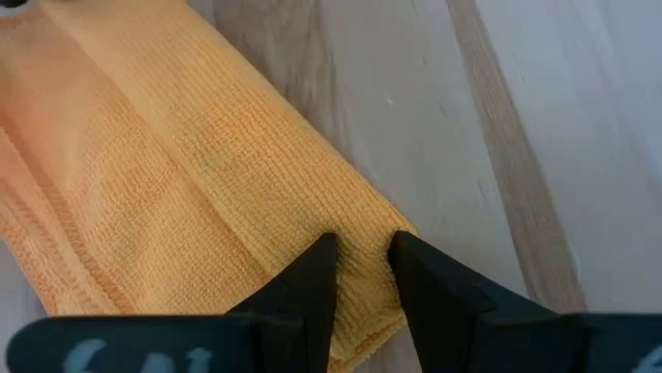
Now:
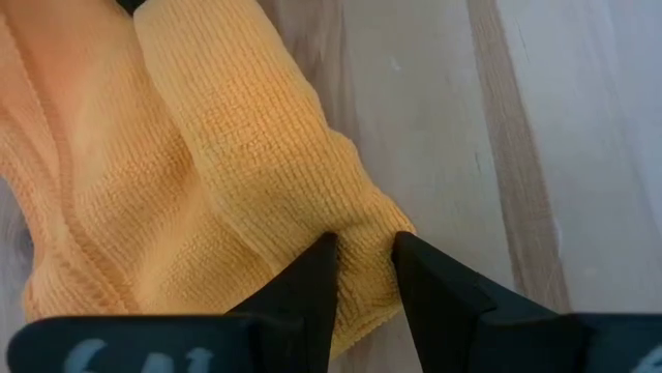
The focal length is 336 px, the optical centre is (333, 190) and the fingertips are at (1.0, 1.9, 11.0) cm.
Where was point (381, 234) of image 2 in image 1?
[381, 237]
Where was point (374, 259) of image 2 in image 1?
[378, 264]
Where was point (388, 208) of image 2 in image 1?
[385, 209]
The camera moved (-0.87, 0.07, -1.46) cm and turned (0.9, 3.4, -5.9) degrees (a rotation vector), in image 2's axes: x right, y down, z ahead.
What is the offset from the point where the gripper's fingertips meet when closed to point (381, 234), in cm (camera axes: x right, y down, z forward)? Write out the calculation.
In image 1: (381, 237)
Lens distortion: small
Without the rotation = (381, 237) rotated by (-0.9, -3.4, 5.9) degrees = (356, 246)
Shift in x = 356 - 381 = -25 px
Pixels from centre = 356 - 333 = 23 px
Depth = (focal length * move right - pixels from centre * move ahead) / shift = (336 * (-0.87) - 23 * (-1.46)) / (-25) = (-292.32 - (-33.58)) / (-25) = -258.74 / (-25) = 10.3 cm
Right of the camera = (x - centre x) * depth / focal length = (381 - 333) * 10.3 / 336 = 1.5 cm
Down from the camera = (y - centre y) * depth / focal length = (234 - 190) * 10.3 / 336 = 1.3 cm
Offset = (right, down, depth) - fingertips = (1.5, 1.3, 10.3) - (1.0, 1.9, 11.0) = (0.5, -0.6, -0.7) cm
Is that point where the fingertips would close? yes
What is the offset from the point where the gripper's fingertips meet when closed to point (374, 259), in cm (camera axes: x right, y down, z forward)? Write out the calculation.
In image 1: (378, 264)
Lens distortion: small
Without the rotation = (378, 264) rotated by (-0.9, -3.4, 5.9) degrees = (350, 272)
Shift in x = 350 - 374 = -24 px
Pixels from centre = 350 - 333 = 17 px
Depth = (focal length * move right - pixels from centre * move ahead) / shift = (336 * (-0.87) - 17 * (-1.46)) / (-24) = (-292.32 - (-24.82)) / (-24) = -267.5 / (-24) = 11.1 cm
Right of the camera = (x - centre x) * depth / focal length = (374 - 333) * 11.1 / 336 = 1.4 cm
Down from the camera = (y - centre y) * depth / focal length = (259 - 190) * 11.1 / 336 = 2.3 cm
Offset = (right, down, depth) - fingertips = (1.4, 2.3, 11.1) - (1.0, 1.9, 11.0) = (0.4, 0.4, 0.1) cm
Is that point where the fingertips would close? yes
